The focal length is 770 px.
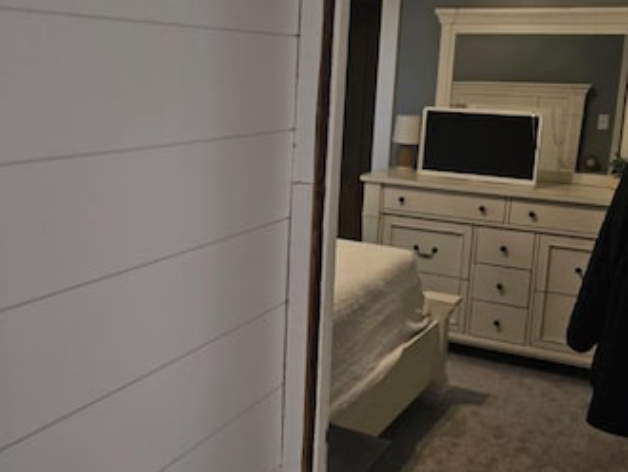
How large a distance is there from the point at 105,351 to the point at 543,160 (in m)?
3.94

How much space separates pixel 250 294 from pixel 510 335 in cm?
338

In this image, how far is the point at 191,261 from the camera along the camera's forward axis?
1152 millimetres

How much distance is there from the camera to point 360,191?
5.22m

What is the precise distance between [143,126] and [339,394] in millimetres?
1994

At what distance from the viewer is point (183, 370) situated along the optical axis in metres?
1.17

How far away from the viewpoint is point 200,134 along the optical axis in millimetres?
1131

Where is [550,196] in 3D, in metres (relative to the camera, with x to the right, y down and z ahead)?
(1.22, -0.21, 4.19)

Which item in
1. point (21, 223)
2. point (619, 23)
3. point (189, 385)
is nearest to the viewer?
point (21, 223)

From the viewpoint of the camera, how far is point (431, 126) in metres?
4.71

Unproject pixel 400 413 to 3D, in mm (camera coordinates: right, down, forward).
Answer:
(380, 799, 3578)

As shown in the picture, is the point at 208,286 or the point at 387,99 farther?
the point at 387,99

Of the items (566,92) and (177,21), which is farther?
(566,92)

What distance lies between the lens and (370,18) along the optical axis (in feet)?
16.6

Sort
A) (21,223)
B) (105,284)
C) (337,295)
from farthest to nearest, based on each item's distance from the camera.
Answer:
1. (337,295)
2. (105,284)
3. (21,223)

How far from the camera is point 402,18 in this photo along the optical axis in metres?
4.80

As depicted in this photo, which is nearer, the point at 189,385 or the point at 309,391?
the point at 189,385

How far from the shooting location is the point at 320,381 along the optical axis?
1526 mm

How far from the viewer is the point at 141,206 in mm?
1013

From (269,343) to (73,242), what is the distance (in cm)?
60

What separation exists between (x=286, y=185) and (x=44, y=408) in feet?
2.18

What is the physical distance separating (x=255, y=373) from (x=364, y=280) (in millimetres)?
1771

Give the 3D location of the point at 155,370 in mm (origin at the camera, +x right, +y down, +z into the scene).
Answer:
(-229, 192, 1094)
